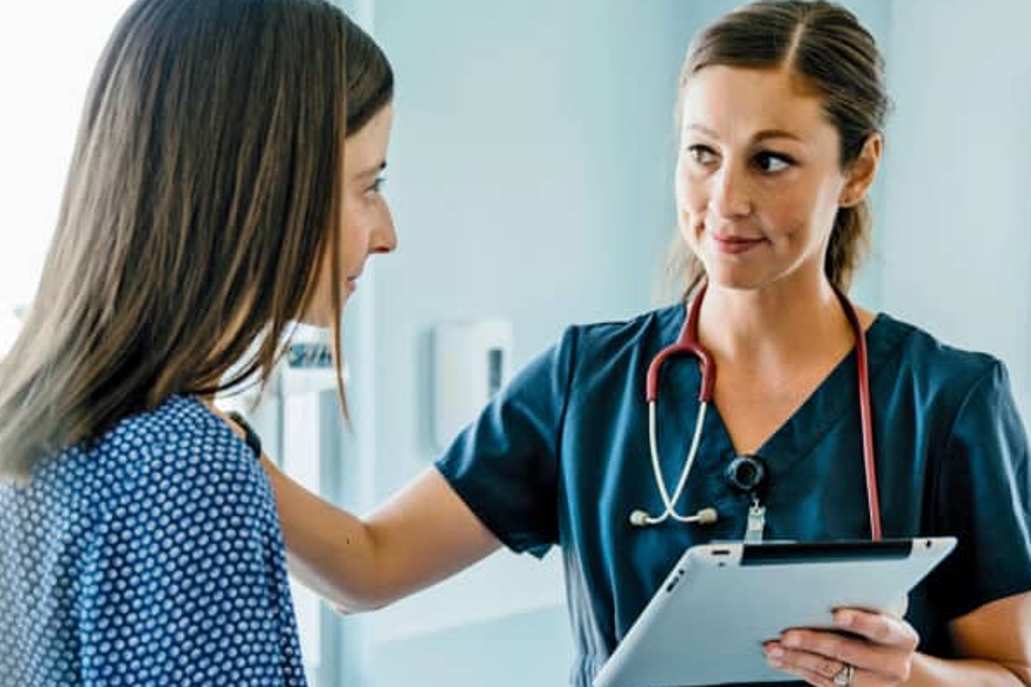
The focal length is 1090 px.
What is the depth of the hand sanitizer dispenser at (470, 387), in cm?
175.7
